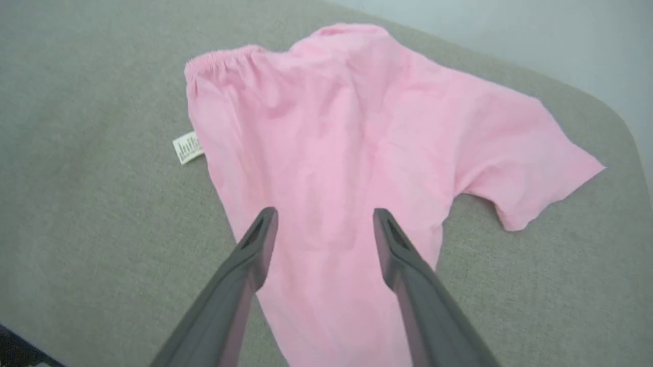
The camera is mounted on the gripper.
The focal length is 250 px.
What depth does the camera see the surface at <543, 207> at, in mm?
237 millimeters or so.
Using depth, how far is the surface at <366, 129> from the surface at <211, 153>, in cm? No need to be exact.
roughly 14 centimeters
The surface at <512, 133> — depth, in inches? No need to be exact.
10 inches.
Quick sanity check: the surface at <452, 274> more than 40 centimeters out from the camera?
no
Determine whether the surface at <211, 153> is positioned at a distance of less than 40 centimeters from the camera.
yes
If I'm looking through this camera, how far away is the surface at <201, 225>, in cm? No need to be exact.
It's 21 centimeters away.
